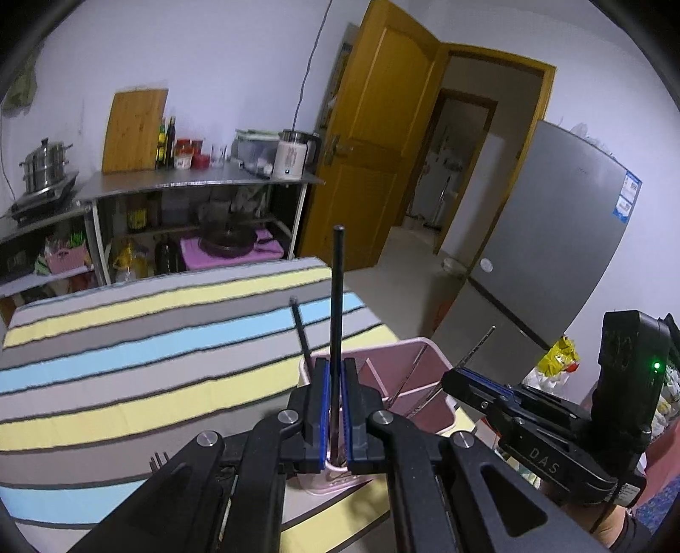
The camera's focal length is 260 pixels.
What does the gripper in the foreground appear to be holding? It appears to be holding a dark, upright stick between its jaws.
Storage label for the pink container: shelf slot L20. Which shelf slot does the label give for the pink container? Slot L20
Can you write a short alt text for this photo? A gripper reaches over a table toward a pink container, with a kitchen shelf, an open door and a fridge in the background.
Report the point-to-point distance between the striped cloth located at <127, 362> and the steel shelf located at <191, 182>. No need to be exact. Around 86 cm
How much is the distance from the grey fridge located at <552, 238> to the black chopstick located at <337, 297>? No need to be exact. Around 102 cm
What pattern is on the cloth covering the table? Stripes in yellow, blue and grey, with dark lines
